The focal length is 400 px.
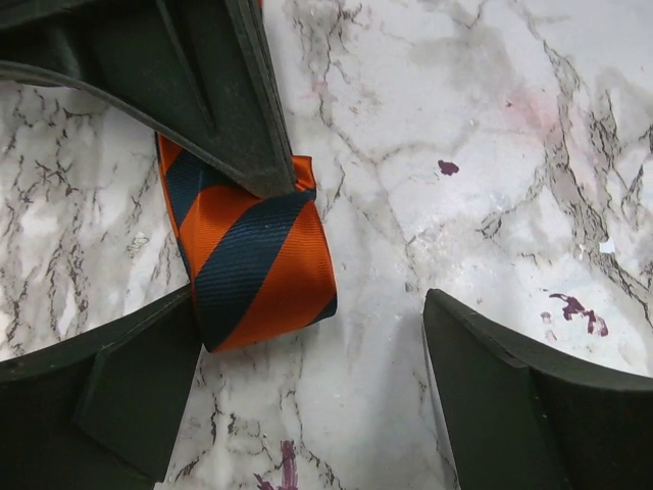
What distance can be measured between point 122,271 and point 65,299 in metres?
0.025

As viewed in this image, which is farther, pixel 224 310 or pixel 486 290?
pixel 486 290

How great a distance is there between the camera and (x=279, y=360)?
155mm

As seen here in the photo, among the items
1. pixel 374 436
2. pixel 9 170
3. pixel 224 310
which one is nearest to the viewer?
pixel 224 310

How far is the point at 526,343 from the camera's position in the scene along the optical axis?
0.092m

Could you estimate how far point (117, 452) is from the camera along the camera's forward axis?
0.089 m

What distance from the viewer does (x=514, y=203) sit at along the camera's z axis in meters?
0.178

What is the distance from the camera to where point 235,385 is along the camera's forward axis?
0.496 ft

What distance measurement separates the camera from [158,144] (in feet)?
0.578

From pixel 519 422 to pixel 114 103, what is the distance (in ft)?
0.498

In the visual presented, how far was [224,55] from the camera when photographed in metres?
0.137

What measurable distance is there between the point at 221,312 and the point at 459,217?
4.33 inches

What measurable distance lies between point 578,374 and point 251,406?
11.3cm

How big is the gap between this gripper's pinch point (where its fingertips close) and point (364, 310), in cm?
2.5

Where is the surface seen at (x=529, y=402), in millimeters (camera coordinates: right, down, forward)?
(36, 28, 72)

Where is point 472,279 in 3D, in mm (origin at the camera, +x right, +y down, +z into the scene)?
(60, 12, 166)

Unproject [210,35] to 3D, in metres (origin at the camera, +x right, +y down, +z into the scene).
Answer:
(-0.040, -0.073, 0.135)

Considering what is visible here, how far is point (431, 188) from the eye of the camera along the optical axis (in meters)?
0.180

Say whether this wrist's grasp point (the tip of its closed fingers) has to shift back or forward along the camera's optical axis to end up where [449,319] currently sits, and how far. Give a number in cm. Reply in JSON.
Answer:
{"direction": "back", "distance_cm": 3.0}

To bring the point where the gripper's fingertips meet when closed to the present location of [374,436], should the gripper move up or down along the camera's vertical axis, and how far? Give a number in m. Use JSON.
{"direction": "down", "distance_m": 0.050}

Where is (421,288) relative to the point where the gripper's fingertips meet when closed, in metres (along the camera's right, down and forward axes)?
(0.045, -0.003, 0.016)

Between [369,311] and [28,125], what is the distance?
0.183m

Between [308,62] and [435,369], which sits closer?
[435,369]

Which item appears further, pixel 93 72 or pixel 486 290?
pixel 486 290

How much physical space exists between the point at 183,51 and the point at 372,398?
0.140 meters

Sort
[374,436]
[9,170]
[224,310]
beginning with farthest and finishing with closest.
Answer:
[9,170] > [374,436] > [224,310]

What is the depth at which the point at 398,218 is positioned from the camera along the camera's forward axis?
17.5 cm
